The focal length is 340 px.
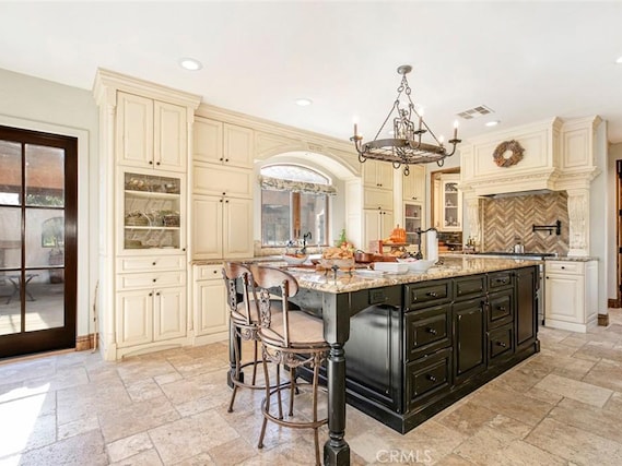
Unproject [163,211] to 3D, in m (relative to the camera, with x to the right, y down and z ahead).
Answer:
(-1.60, -0.24, 3.71)

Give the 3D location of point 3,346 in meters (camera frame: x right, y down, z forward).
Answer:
(-2.88, 1.07, 3.22)

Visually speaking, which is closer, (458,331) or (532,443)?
(532,443)

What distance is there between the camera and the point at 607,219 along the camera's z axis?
4.63m

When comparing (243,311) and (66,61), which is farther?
(66,61)

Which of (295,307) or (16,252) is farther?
(16,252)

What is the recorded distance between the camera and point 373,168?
19.2ft

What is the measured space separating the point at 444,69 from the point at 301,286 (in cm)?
249

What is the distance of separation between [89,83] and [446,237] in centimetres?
646

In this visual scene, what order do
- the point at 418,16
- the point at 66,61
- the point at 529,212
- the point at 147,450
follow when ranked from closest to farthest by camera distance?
1. the point at 147,450
2. the point at 418,16
3. the point at 66,61
4. the point at 529,212

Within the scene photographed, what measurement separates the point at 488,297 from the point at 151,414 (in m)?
2.57

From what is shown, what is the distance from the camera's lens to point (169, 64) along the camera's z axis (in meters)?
3.03

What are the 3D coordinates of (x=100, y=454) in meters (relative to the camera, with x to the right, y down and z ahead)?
(-1.14, 1.20, 1.85)

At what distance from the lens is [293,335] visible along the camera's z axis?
1.87 meters

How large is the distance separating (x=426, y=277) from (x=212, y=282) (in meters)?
2.53

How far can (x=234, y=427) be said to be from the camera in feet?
6.91

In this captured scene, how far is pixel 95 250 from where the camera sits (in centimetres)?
360

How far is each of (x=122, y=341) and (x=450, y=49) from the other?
3.90 metres

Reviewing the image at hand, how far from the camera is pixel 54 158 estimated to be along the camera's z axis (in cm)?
347

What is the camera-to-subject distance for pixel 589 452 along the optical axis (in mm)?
1833

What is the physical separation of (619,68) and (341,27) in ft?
8.62

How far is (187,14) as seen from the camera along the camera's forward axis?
235 cm

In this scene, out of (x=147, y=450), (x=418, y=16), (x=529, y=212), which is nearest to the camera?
(x=147, y=450)
